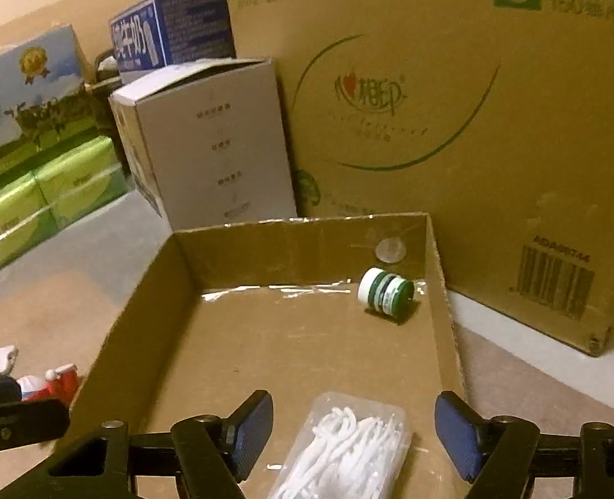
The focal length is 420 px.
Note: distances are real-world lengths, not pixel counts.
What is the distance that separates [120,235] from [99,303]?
0.452ft

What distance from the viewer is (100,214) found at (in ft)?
1.920

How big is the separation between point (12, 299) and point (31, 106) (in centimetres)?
29.4

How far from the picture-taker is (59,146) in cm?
58.0

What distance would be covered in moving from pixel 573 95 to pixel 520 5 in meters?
0.058

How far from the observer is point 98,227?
0.551m

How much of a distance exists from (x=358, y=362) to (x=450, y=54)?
0.214 meters

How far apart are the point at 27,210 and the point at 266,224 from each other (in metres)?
0.430

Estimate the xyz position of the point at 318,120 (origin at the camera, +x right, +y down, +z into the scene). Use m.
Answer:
(0.008, -0.114, 0.363)

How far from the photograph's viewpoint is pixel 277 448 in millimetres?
238

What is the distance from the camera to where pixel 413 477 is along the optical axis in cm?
20.6

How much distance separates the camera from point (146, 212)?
0.557 metres

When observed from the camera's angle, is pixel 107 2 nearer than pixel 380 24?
No

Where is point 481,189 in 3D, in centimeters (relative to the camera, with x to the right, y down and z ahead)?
(11.6, -4.2, 26.7)

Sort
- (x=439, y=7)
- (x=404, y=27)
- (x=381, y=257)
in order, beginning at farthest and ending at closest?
(x=381, y=257), (x=404, y=27), (x=439, y=7)

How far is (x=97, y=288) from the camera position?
0.423 metres

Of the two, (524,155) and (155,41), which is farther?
(155,41)

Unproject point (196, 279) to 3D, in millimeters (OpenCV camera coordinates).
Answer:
(-98, 25, 368)

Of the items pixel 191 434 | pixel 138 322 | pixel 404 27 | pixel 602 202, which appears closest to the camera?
pixel 191 434

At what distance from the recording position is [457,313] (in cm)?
31.2

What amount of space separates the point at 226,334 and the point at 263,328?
0.031m

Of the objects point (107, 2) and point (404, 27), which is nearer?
point (404, 27)

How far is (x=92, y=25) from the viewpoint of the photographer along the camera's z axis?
56.42 inches
